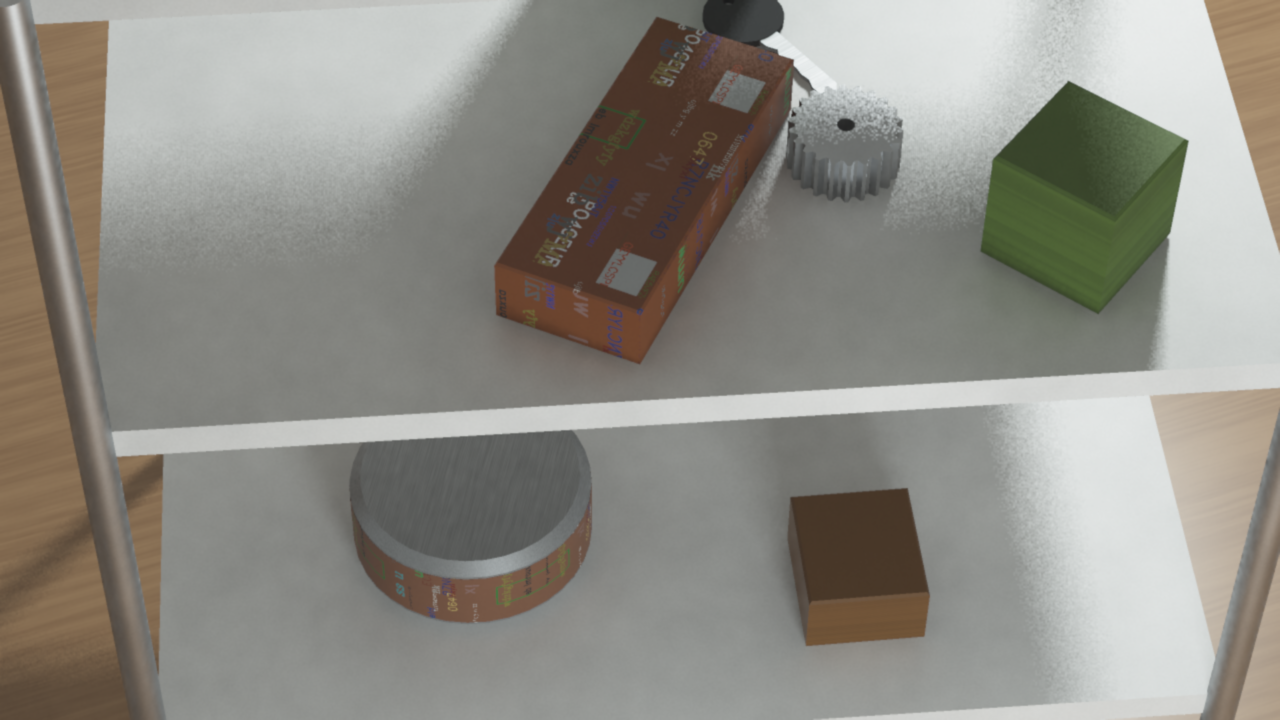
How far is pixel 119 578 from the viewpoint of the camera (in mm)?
955

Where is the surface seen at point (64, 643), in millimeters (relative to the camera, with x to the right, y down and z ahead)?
(-243, 120, 1303)

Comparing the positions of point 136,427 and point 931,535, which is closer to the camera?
point 136,427

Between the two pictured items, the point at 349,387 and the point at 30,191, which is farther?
the point at 349,387

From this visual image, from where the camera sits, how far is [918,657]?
1.07 meters

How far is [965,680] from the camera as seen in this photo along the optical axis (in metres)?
1.07

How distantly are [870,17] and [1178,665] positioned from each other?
0.25 meters

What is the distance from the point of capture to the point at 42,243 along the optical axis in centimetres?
84.1

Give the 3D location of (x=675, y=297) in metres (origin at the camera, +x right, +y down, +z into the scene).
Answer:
(0.011, -0.019, 0.942)

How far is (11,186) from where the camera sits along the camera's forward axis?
147.8 cm

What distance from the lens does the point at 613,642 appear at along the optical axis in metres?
1.08

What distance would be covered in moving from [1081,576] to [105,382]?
0.37m

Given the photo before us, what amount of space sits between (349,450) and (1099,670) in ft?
0.93

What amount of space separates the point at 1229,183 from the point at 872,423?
20.6cm

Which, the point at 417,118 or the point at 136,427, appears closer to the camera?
the point at 136,427

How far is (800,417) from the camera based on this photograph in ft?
3.75

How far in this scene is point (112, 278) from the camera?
37.44 inches
